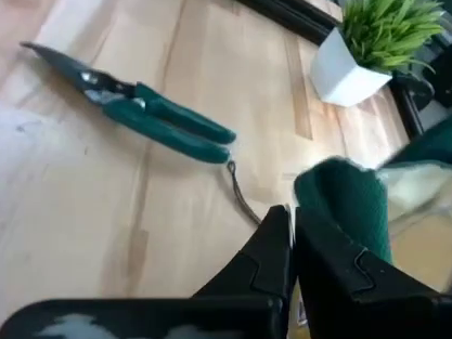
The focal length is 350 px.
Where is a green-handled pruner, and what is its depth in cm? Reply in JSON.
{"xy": [134, 106], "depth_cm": 25.6}
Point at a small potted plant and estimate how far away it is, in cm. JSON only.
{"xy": [388, 26], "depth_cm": 35.6}
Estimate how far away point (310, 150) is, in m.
0.368
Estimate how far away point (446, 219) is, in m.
0.182
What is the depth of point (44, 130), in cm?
22.7
